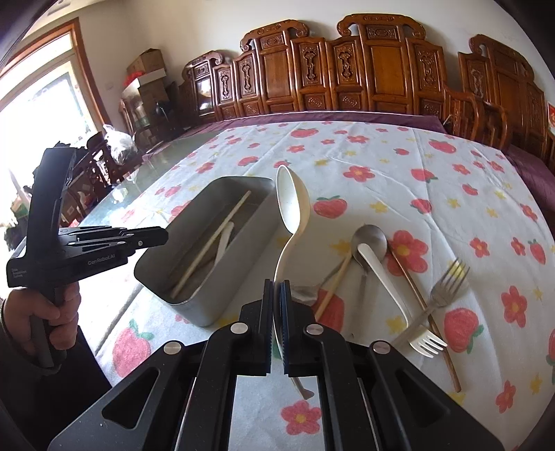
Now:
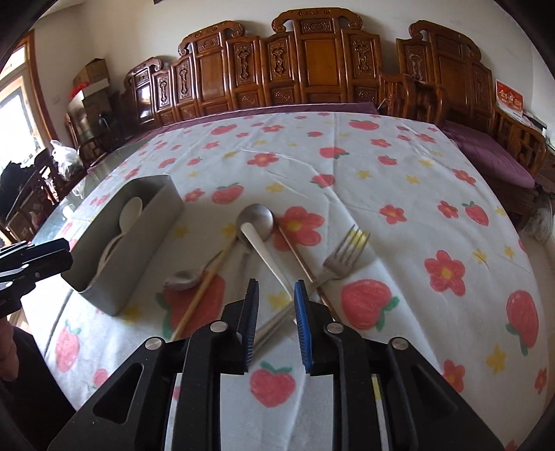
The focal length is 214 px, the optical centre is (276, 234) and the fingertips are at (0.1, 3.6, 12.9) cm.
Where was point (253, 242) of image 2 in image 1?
[372, 264]
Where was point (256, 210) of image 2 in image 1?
[372, 231]
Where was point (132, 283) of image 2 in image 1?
[231, 293]
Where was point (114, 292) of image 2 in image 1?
[211, 302]
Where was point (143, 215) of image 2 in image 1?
[252, 222]
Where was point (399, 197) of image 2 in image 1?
[483, 231]
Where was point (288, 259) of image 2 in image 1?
[400, 284]
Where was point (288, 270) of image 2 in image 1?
[403, 295]
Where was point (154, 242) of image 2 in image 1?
[257, 250]
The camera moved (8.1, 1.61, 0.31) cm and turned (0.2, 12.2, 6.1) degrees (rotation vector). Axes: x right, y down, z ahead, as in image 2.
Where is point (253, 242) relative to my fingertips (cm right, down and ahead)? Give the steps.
In image 1: (372, 264)
Lens distortion: too large to triangulate
Depth by eye ≈ 22.0 cm
Right of the camera = (x - centre x) × depth / focal length = (253 - 276) × 22.0 / 214 = -2.4 cm
Down from the camera = (y - centre y) × depth / focal length = (242 - 234) × 22.0 / 214 = 0.8 cm
From the fingertips = (right, down, depth) - fingertips = (-2.4, 0.8, 22.0) - (0.1, 3.6, 12.9) = (-2.5, -2.8, 9.1) cm
Between the fingers? no
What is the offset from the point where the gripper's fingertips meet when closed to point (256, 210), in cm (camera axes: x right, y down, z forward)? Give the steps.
In image 1: (372, 231)
Lens distortion: too large to triangulate
Depth by eye ≈ 24.4 cm
Right of the camera = (x - centre x) × depth / focal length = (256 - 276) × 24.4 / 214 = -2.3 cm
Down from the camera = (y - centre y) × depth / focal length = (210 - 234) × 24.4 / 214 = -2.7 cm
From the fingertips = (right, down, depth) - fingertips = (-2.3, -2.7, 24.4) - (0.1, 3.6, 12.9) = (-2.4, -6.3, 11.5) cm
Between the fingers? no
